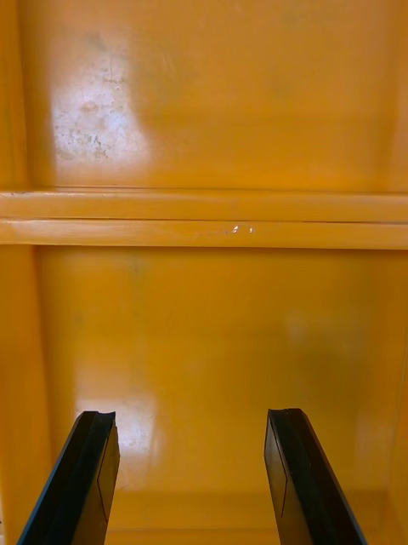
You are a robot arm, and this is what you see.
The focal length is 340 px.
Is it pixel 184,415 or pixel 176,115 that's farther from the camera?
The more distant is pixel 184,415.
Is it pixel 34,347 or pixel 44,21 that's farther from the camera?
The more distant is pixel 34,347.
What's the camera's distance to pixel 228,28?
Roughly 22.9 cm.
